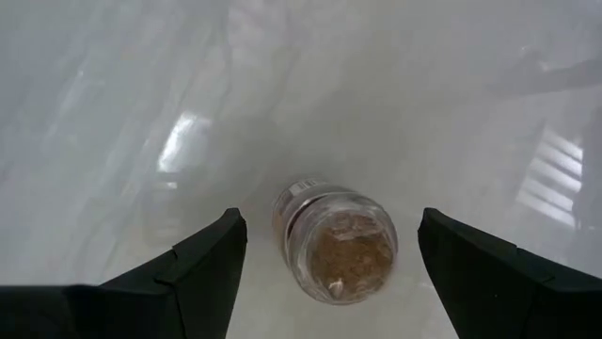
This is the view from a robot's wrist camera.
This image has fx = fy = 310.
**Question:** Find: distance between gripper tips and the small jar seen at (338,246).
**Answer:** Around 0.017 m to the small jar seen at (338,246).

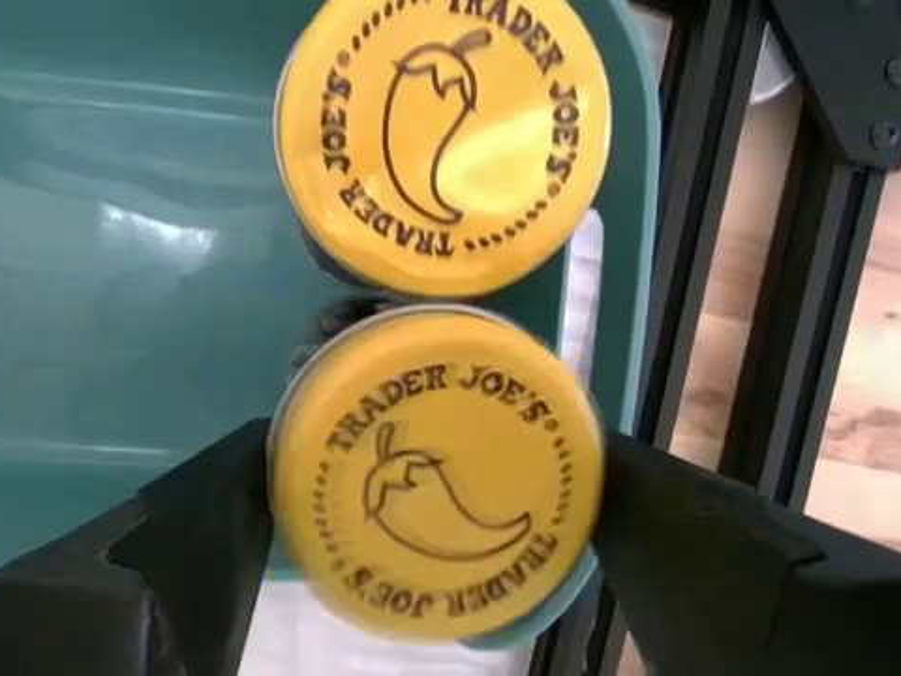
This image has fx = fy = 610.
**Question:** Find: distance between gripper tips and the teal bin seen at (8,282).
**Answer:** Around 0.141 m to the teal bin seen at (8,282).

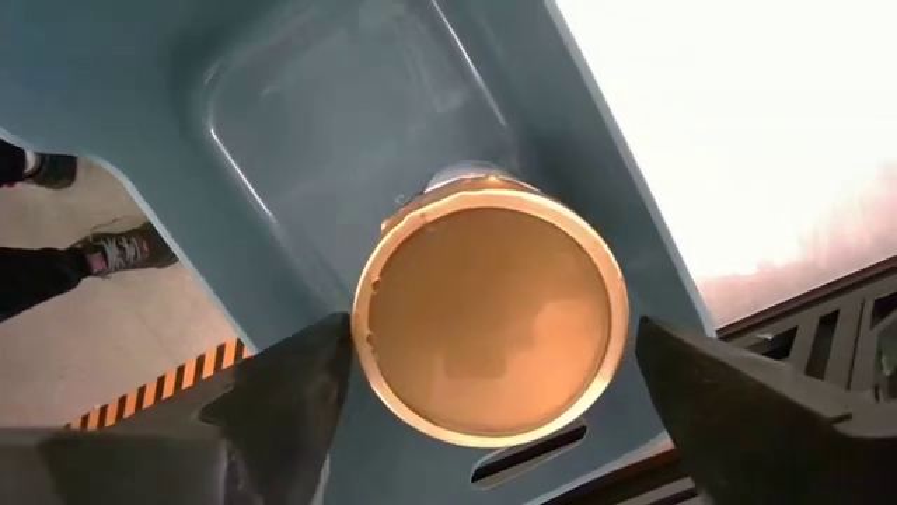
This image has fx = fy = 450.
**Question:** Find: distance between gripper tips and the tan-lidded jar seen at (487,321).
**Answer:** Around 0.010 m to the tan-lidded jar seen at (487,321).

